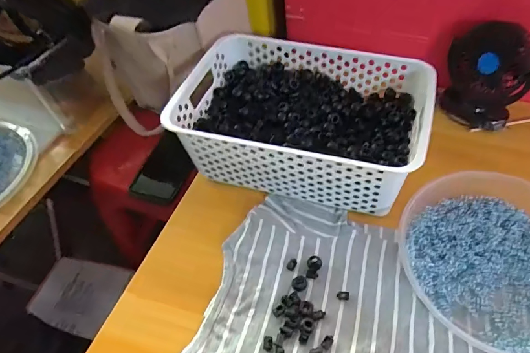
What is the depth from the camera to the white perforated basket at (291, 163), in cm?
49.9
